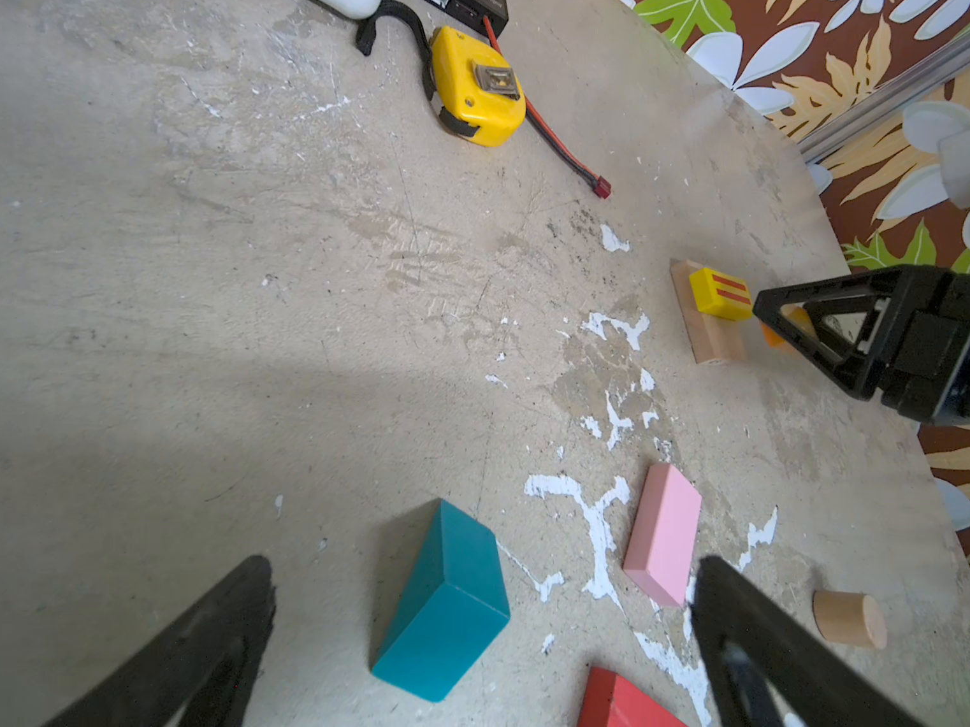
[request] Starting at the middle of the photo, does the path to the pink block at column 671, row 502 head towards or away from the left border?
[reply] away from
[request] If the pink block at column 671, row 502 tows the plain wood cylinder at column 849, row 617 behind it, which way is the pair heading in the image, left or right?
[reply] left
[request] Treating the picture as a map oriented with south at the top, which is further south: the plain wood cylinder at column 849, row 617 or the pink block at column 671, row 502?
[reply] the pink block
